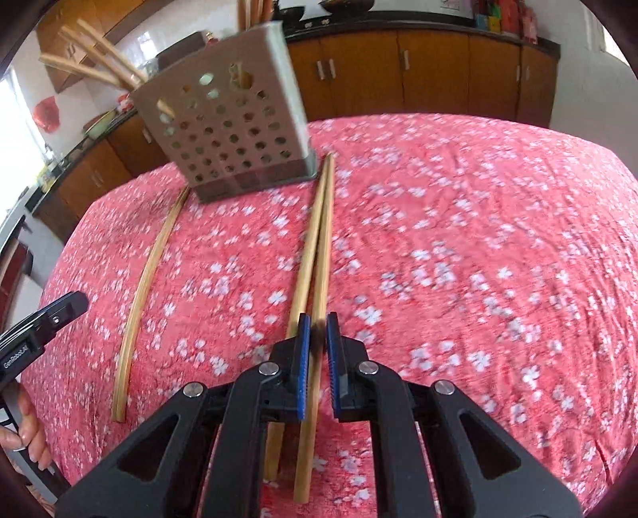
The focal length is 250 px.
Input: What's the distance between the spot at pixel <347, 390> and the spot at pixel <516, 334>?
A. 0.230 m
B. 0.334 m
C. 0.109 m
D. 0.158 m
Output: C
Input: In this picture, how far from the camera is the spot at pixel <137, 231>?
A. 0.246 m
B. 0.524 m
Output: A
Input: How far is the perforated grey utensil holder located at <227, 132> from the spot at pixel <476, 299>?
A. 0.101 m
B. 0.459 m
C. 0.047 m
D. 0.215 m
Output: D
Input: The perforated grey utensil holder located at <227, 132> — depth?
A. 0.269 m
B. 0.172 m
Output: B
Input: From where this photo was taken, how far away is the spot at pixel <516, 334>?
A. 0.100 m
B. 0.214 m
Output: A
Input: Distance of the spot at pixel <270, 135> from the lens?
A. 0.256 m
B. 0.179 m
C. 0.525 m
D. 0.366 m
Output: B
